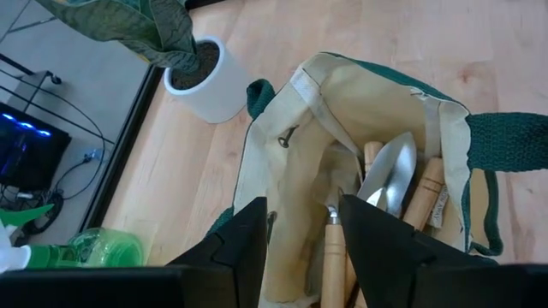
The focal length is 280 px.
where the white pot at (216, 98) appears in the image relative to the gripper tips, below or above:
Above.
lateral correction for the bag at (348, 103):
Right.
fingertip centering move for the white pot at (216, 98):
Left by 8.8cm, up by 0.4cm.
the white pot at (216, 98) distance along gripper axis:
26.0cm.
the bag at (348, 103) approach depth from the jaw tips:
12.1cm.
